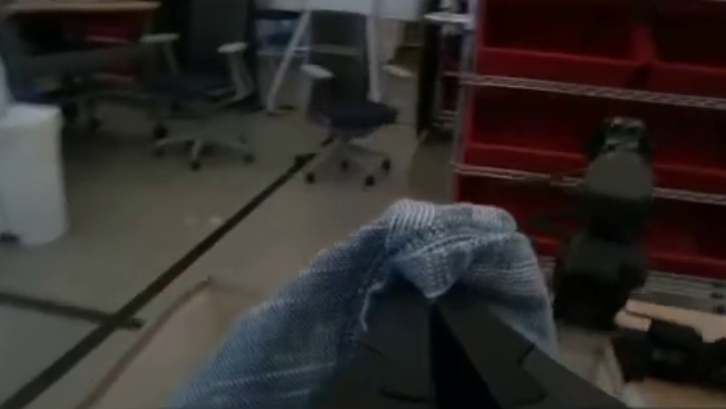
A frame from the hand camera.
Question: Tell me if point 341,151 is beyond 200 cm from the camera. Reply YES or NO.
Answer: YES

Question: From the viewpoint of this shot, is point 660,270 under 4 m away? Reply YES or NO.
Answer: YES

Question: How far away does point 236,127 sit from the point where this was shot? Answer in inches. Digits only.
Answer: 171.5

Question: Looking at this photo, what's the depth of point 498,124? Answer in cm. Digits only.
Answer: 201.7

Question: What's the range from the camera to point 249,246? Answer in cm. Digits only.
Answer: 254.6

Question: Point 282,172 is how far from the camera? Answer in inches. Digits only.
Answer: 138.1

